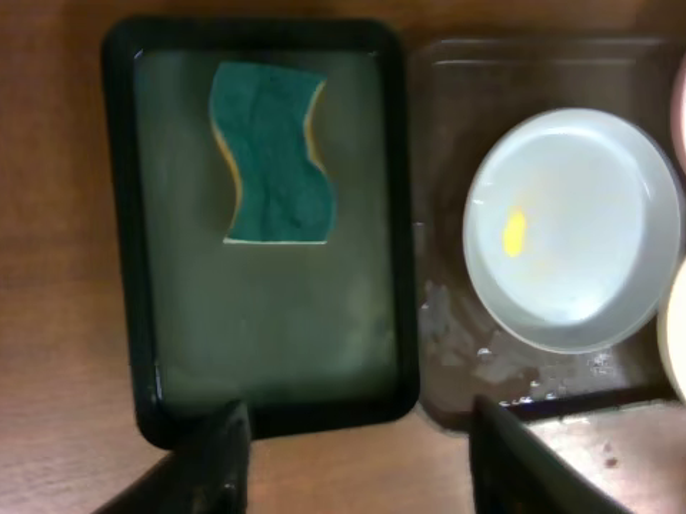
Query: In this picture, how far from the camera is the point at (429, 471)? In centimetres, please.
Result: Its depth is about 36.2 cm.
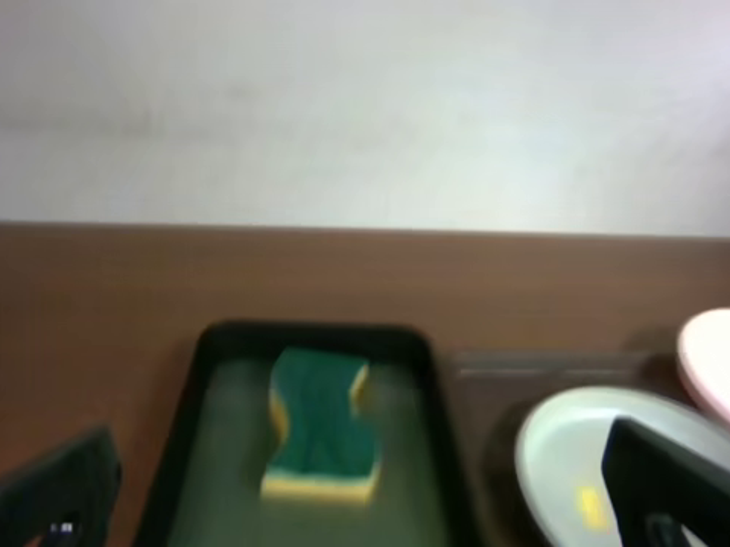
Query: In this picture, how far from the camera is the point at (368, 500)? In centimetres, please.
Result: Its depth is about 31.8 cm.
